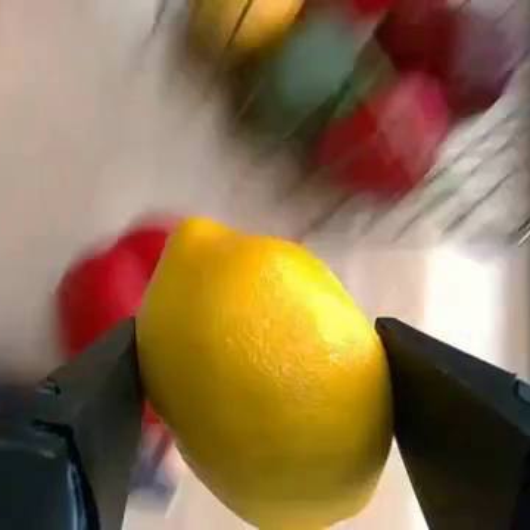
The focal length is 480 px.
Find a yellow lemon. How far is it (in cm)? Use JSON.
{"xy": [220, 30], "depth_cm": 26.1}
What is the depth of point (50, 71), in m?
0.254
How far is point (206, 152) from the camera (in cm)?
27.6
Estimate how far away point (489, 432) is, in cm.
6.9
